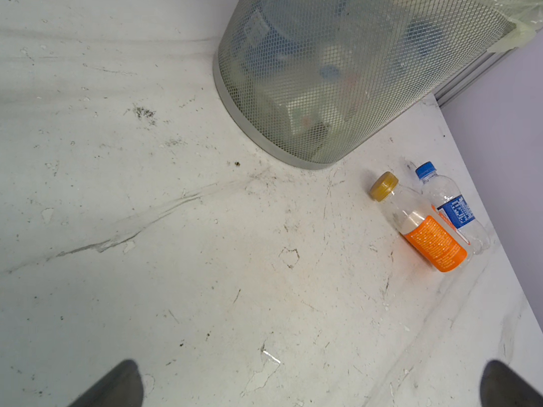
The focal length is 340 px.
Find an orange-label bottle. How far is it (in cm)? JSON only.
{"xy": [431, 238], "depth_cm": 45.7}
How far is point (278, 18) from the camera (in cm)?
31.2
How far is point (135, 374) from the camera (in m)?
0.093
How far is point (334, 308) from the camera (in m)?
0.354
